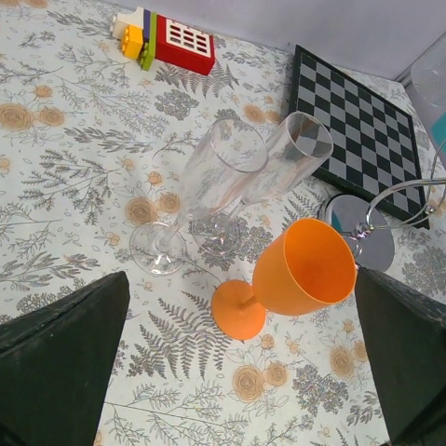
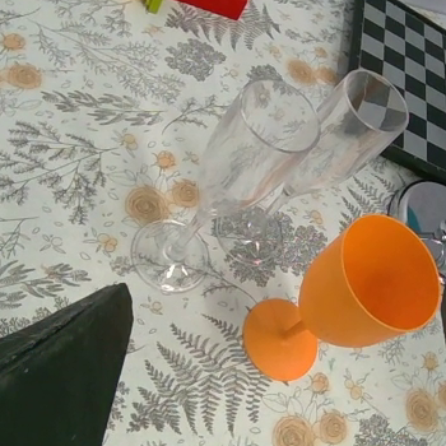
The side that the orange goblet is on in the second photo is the right.
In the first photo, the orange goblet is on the right.
